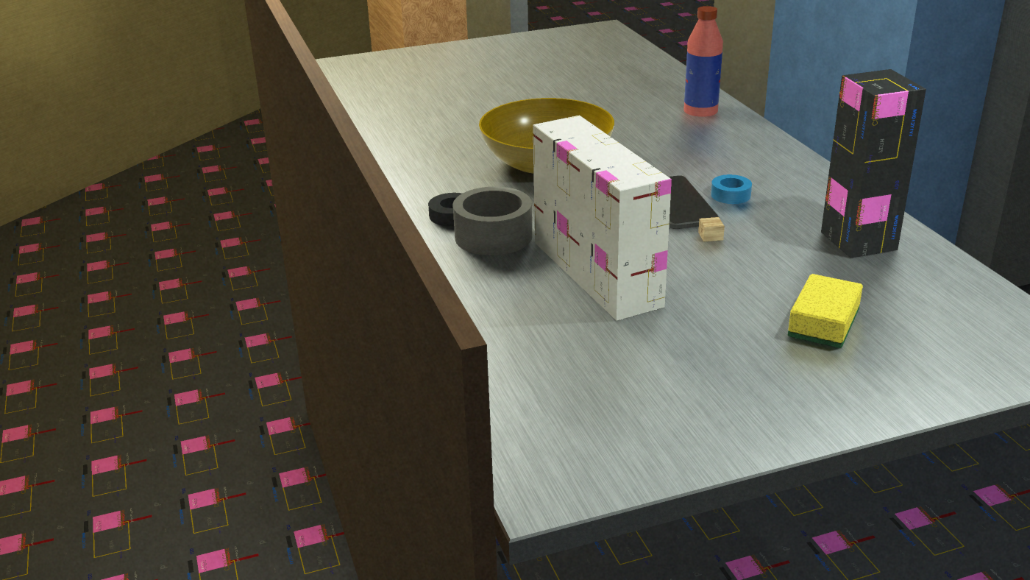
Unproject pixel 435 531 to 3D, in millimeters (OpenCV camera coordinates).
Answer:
(-79, 239, 1076)

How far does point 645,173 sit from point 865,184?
294mm

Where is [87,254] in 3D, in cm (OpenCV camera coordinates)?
(-122.1, -10.2, 310.6)

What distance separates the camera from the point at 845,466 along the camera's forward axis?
1.035 meters

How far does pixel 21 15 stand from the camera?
3154mm

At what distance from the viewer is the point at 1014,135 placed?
2583mm

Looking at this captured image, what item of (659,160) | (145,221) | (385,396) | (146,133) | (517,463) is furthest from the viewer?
(146,133)

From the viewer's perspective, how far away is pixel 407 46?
251.8cm

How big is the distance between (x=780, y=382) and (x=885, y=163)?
1.101ft

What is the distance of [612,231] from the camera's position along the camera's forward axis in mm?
1186

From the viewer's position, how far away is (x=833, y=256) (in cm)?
134.7

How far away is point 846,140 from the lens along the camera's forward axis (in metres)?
1.306

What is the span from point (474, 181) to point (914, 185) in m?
1.566

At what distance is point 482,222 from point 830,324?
438 mm

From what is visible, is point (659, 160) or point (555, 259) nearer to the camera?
point (555, 259)

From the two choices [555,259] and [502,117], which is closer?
[555,259]

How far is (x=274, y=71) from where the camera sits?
170.6 cm
